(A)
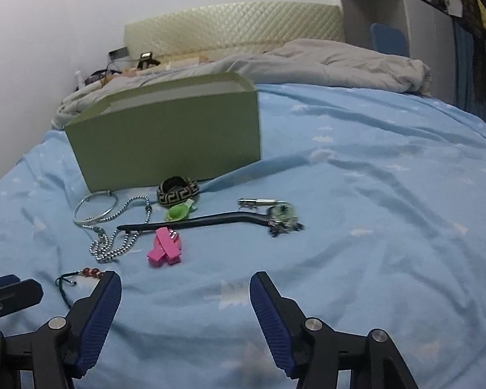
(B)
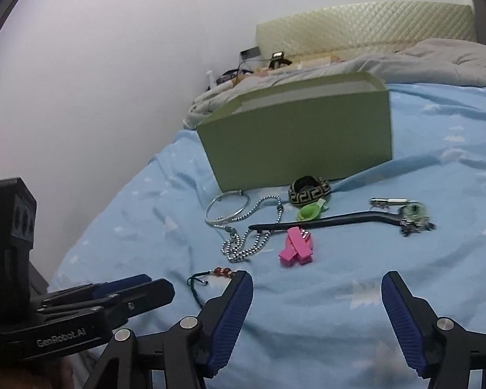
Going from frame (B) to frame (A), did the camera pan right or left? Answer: Right.
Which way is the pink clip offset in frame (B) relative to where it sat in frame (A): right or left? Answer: Right.
